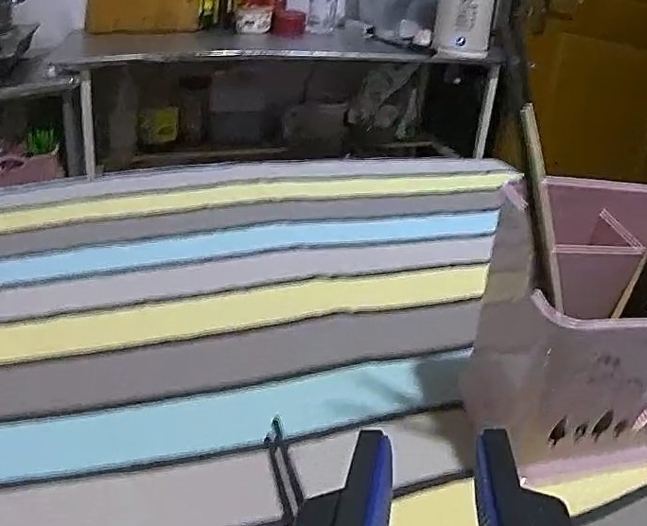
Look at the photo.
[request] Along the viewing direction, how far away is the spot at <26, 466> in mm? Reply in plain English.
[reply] It's 281mm away.
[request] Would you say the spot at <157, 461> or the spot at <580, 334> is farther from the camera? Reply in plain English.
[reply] the spot at <157, 461>
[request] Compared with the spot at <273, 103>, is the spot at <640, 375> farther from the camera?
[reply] Nope.
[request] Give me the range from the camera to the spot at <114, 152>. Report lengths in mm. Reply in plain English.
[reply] 1506mm or so.
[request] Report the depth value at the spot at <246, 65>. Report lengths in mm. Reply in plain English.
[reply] The camera is 1554mm from the spot at <246, 65>.
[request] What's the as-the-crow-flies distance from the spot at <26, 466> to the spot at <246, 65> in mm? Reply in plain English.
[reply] roughly 1432mm
